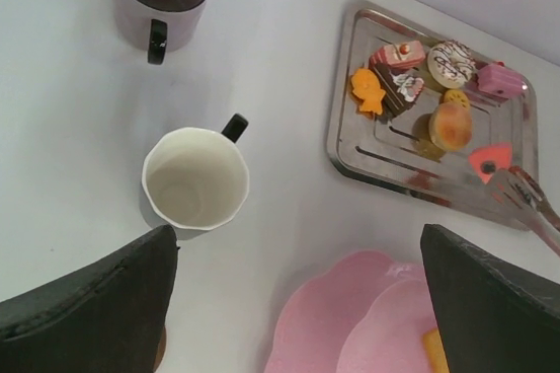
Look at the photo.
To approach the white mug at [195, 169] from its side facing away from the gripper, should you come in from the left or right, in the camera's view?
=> Left.
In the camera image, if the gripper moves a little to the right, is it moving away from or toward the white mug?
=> Away from.
